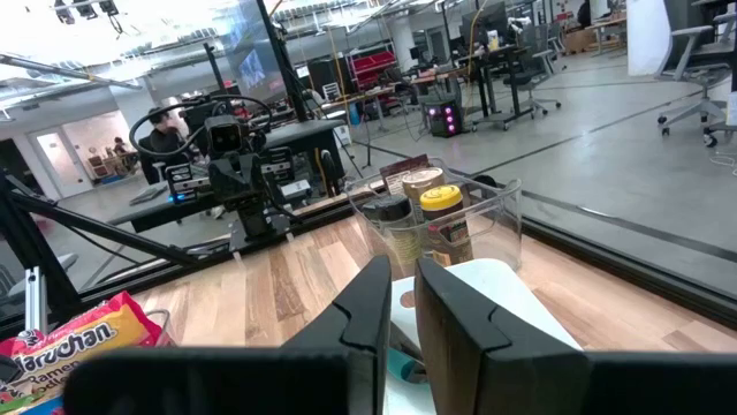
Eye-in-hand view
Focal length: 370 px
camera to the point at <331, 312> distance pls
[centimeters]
7.0 cm.
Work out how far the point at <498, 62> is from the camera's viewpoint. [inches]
Close to 190.8 in.
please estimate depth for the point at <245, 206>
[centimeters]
I'd say 72.5 cm.
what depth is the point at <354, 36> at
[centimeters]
The point at <354, 36> sits about 485.6 cm away.
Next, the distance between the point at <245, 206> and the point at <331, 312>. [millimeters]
Somewhere around 695 mm.
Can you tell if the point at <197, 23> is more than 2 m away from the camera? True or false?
true
